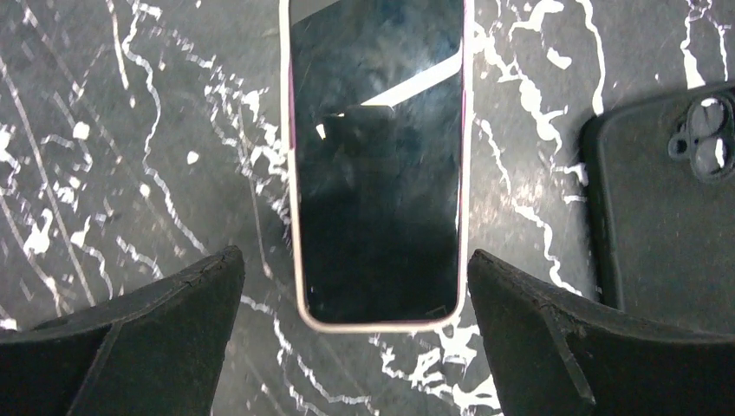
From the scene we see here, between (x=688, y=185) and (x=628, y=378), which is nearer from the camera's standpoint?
(x=628, y=378)

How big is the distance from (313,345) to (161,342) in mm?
104

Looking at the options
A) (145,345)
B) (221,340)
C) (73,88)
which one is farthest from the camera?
(73,88)

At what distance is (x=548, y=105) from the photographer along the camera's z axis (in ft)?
0.54

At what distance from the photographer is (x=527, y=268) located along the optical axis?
17.9cm

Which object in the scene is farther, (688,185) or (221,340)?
(688,185)

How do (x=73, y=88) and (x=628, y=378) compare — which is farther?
(x=73, y=88)

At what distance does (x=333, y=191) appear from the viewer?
0.522 feet

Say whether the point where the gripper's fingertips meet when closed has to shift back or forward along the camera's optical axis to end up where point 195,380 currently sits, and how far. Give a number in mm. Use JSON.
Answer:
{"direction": "back", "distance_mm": 43}

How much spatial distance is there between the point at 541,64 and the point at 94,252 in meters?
0.22

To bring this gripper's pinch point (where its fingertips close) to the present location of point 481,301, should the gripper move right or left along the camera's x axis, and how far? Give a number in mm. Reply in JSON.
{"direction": "right", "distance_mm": 46}

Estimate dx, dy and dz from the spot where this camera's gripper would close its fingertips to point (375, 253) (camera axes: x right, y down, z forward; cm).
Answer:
(0.9, 0.1, 1.5)

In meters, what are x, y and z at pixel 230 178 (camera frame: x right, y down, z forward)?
(-0.058, -0.015, 0.167)

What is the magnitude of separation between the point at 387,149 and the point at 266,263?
0.08m

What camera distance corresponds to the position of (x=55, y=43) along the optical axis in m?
0.15

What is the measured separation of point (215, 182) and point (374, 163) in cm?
7.2

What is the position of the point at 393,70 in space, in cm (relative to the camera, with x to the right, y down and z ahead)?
(1.3, -5.7, 15.1)

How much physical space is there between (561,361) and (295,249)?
0.365 ft

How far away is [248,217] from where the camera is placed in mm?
170

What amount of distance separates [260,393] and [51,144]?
0.493 ft

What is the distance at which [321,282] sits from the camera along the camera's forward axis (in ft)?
0.55

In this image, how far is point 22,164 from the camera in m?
0.16

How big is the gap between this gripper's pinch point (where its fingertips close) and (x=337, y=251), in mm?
16

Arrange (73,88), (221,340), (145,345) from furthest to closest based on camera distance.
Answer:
(73,88)
(221,340)
(145,345)

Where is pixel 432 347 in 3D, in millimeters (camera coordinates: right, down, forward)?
(35, 68, 186)

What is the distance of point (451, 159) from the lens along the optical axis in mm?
158

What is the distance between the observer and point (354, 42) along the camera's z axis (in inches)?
5.85
